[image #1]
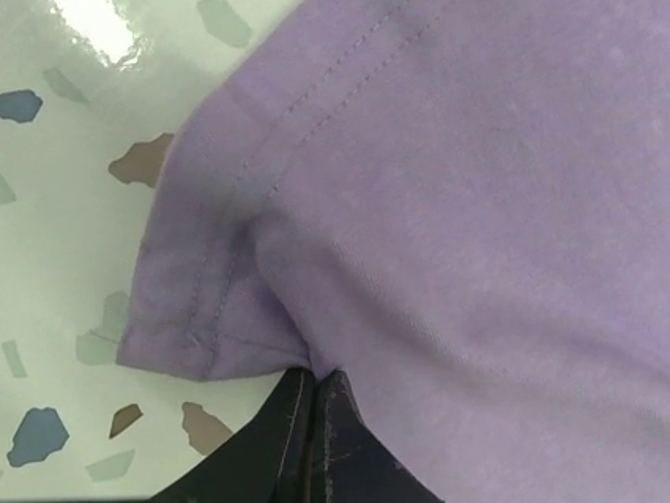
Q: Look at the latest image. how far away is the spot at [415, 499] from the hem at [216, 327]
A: Somewhere around 8.3 centimetres.
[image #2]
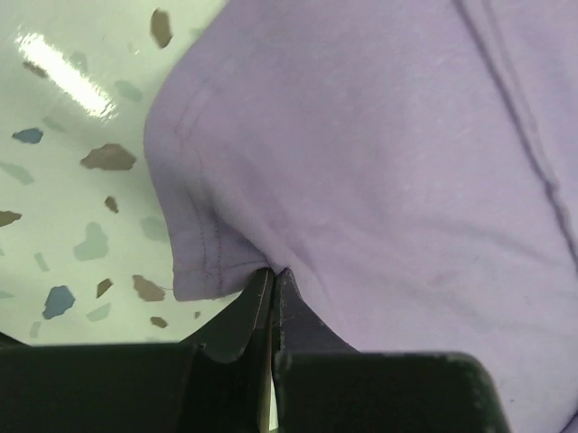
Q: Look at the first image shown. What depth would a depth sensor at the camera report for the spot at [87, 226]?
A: Around 13.8 centimetres.
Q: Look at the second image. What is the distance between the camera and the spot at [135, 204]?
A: The camera is 17.0 centimetres from the spot at [135, 204].
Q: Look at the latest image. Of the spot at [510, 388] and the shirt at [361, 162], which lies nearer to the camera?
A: The shirt at [361, 162] is the nearer one.
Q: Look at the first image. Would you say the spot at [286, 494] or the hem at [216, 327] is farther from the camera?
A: My answer is the hem at [216, 327].
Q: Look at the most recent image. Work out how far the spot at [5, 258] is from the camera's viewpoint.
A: Estimated at 16.4 centimetres.
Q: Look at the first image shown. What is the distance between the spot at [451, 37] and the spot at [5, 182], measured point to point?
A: approx 9.9 centimetres
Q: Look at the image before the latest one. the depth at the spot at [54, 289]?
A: Around 14.3 centimetres.
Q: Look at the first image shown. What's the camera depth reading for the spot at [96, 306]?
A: Roughly 14.5 centimetres from the viewpoint.
